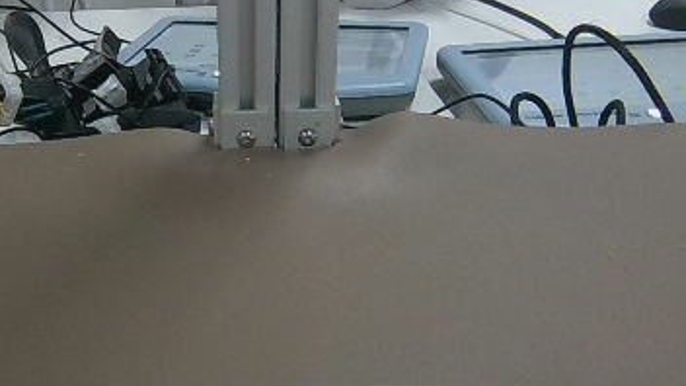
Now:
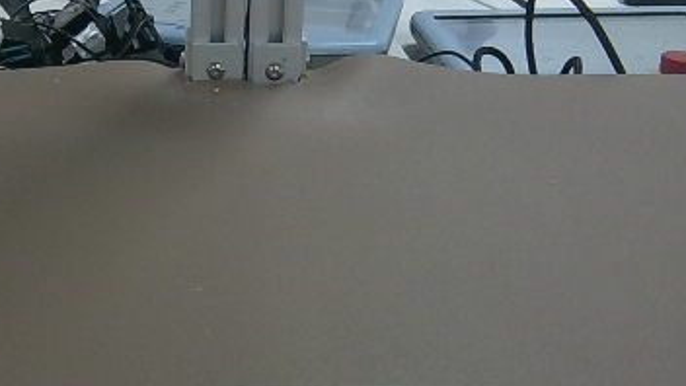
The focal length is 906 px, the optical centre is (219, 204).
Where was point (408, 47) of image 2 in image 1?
[435, 83]
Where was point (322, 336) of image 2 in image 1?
out of view
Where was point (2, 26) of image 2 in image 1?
[22, 84]
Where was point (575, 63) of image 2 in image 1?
[616, 106]
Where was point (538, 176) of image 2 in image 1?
[595, 249]
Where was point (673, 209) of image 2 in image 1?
out of view
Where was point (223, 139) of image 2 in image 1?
[258, 216]
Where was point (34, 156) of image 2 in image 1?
[62, 244]
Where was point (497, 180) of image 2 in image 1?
[552, 255]
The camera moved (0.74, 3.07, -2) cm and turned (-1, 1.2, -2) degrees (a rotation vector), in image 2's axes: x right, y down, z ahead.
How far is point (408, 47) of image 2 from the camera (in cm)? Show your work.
In image 1: (435, 83)
Lens distortion: small
With the camera's turn undone = (435, 83) rotated by (1, -1.2, 2) degrees = (420, 75)
Shift in y = 75 - 47 = 28 px
Pixels from centre = 75 - 204 = -129 px
Depth = (focal length * move down - pixels from centre * move ahead) / shift = (906 * 3.07 - (-129) * (-2)) / 28 = (2781.42 - 258) / 28 = 2523.42 / 28 = 90.1 cm
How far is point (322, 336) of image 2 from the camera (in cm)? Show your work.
In image 1: out of view, so can't triangulate
Depth by eye ~ 30.5 cm
